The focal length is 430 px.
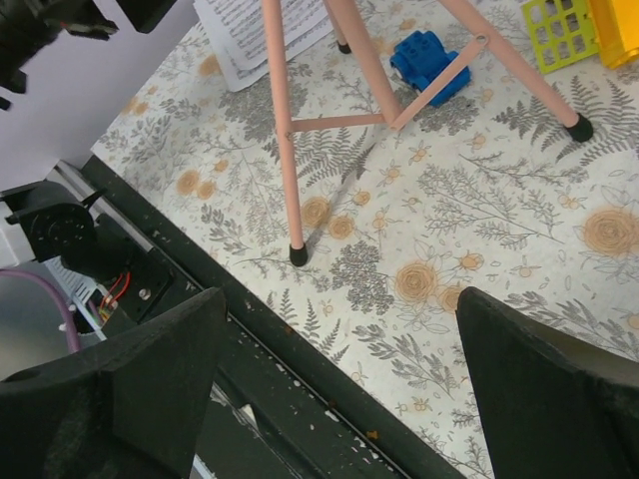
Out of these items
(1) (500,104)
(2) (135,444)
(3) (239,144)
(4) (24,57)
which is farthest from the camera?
(3) (239,144)

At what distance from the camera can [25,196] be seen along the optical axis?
478mm

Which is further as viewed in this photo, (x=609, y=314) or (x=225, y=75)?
(x=225, y=75)

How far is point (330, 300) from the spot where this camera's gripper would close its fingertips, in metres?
0.294

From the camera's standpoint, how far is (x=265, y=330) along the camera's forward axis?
0.466m

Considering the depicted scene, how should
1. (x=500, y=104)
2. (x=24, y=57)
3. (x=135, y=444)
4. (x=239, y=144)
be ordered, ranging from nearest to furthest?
(x=135, y=444), (x=24, y=57), (x=500, y=104), (x=239, y=144)

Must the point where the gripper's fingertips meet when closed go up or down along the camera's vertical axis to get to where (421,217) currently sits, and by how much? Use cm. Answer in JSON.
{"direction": "up", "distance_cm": 4.3}

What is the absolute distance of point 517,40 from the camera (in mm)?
467

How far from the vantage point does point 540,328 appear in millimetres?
98

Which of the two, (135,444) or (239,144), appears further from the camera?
(239,144)

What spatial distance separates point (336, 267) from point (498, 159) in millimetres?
196

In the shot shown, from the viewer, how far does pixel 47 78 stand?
2.318 ft

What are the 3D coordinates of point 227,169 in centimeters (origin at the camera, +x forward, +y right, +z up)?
(58.4, -12.2, 9.4)

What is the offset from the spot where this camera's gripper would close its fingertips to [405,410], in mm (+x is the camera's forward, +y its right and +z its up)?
(217, 67, -128)

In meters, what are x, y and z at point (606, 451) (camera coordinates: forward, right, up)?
(0.062, 0.044, -0.032)

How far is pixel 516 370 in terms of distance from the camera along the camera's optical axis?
9.6 cm

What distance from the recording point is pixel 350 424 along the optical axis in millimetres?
388

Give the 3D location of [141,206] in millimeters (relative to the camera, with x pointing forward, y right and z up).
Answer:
(639, -257, 48)

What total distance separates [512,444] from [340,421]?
0.311 meters

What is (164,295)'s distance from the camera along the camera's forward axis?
21.16 inches

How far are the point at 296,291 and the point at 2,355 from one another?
469mm

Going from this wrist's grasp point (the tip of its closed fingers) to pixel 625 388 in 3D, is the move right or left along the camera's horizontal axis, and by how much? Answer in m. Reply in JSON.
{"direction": "right", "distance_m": 0.037}

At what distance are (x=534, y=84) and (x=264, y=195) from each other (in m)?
0.319

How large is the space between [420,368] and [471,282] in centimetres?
9.0

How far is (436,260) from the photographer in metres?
0.407

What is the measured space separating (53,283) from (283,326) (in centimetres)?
39.6

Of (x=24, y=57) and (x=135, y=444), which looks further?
(x=24, y=57)
